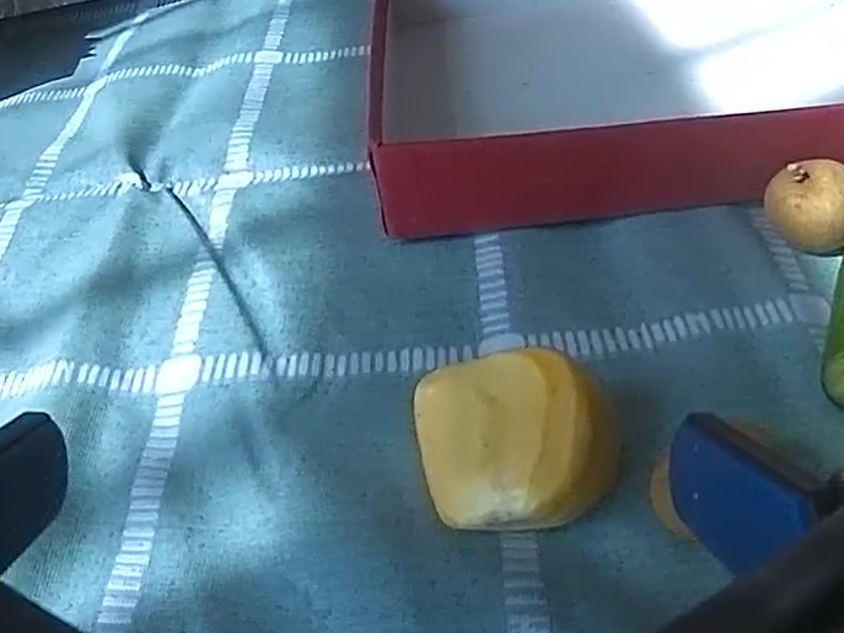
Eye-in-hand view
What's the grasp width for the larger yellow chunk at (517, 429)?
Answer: Roughly 4.3 cm.
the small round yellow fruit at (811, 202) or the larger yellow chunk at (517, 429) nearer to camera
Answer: The larger yellow chunk is closer.
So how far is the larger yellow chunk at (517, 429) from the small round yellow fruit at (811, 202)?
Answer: My estimate is 11.8 cm.
